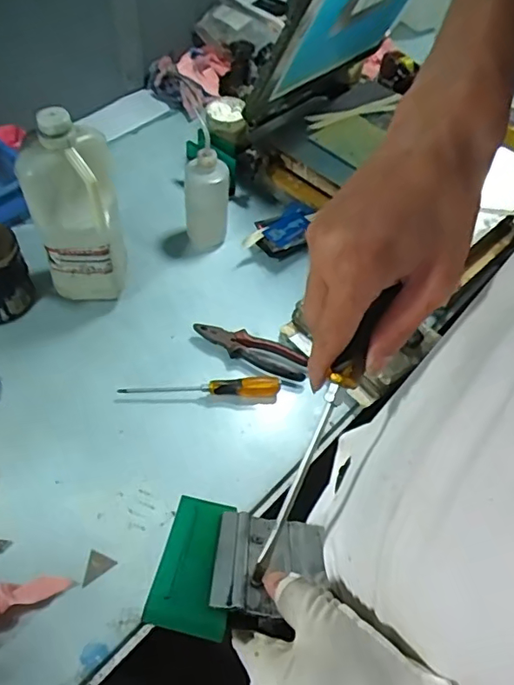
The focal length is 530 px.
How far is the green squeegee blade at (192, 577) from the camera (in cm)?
37.9
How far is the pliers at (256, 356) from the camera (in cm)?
84.6
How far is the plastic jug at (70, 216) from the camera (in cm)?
79.4
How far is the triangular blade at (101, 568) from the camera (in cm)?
67.3
